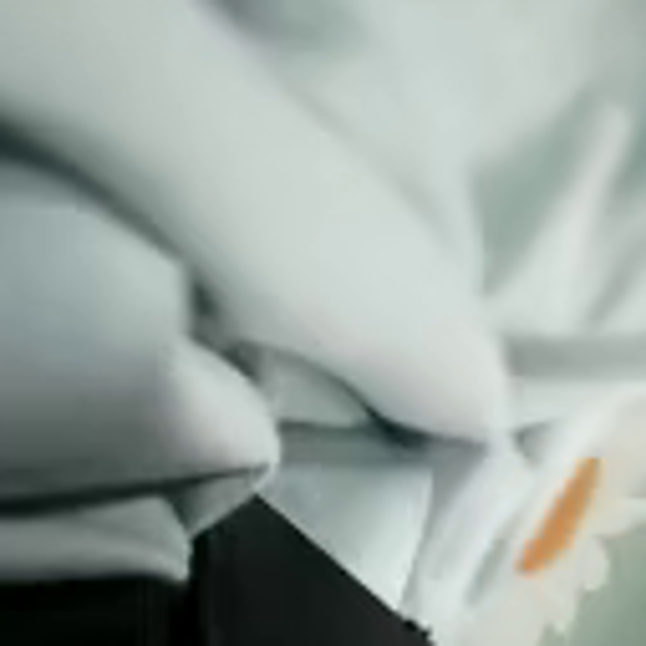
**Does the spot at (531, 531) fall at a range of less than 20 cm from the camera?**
Nope

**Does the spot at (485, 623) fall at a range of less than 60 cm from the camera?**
Yep

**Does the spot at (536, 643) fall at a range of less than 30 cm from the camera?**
Nope

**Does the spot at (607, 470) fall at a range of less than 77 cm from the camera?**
Yep

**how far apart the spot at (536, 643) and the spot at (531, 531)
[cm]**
5.5 cm

